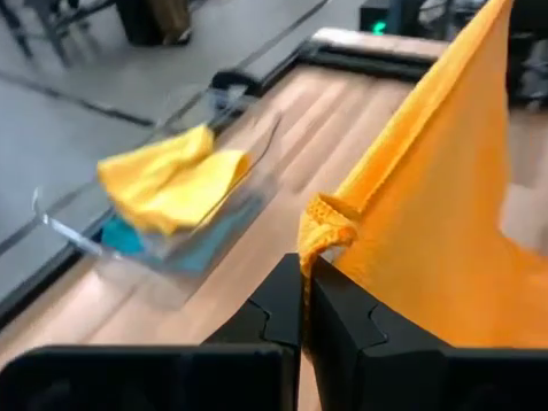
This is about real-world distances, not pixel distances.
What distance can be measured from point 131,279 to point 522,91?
24.09 inches

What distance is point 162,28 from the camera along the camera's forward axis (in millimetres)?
3006

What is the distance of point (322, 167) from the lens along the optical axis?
1.716ft

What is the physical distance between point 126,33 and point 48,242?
2189mm

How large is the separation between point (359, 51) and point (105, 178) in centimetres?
53.3

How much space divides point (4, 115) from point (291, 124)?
2.77m

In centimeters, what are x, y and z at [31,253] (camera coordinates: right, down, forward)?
(-108.1, 21.3, 164.6)

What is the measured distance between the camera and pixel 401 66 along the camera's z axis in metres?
0.67

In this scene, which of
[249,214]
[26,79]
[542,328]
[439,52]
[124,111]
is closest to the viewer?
[542,328]

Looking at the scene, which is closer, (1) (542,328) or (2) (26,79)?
(1) (542,328)

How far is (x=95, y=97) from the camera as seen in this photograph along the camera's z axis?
2.60 m

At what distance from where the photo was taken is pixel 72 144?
2.20m

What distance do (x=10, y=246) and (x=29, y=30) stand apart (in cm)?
233.3

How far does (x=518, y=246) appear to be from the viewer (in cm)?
39.1

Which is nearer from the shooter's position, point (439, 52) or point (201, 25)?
point (439, 52)

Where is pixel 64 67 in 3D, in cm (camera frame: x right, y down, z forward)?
(-171.7, -113.6, 304.4)

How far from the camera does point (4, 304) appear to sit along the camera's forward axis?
39.7 cm

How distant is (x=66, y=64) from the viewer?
308.2 centimetres

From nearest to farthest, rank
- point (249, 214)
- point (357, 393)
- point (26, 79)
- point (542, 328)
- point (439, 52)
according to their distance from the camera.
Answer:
point (357, 393), point (542, 328), point (249, 214), point (439, 52), point (26, 79)

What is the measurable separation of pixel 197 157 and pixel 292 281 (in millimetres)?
411

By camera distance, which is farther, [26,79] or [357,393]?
[26,79]

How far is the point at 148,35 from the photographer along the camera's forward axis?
120.35 inches

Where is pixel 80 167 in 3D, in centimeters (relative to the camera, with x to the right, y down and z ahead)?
(-105.6, -21.0, 203.0)
